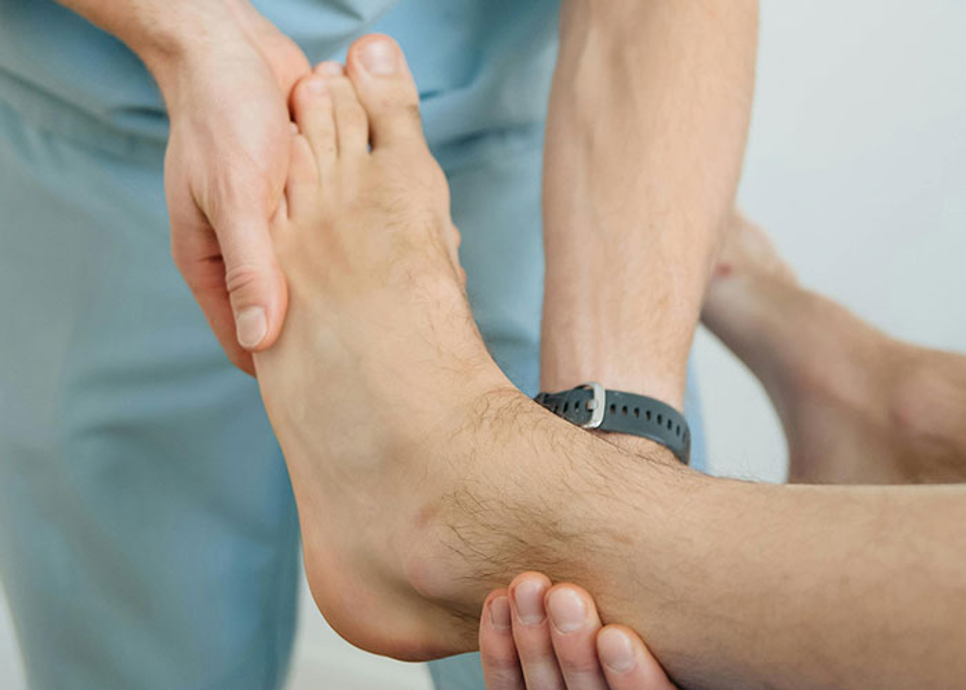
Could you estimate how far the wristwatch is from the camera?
Looks like 64.8 cm.
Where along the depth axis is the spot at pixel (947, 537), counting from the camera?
The spot at pixel (947, 537) sits about 50.8 cm away.
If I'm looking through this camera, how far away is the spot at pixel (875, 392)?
That's 80.3 cm.
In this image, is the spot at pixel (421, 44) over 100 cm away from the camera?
no
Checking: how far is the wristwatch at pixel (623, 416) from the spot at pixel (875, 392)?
Around 20.9 cm.
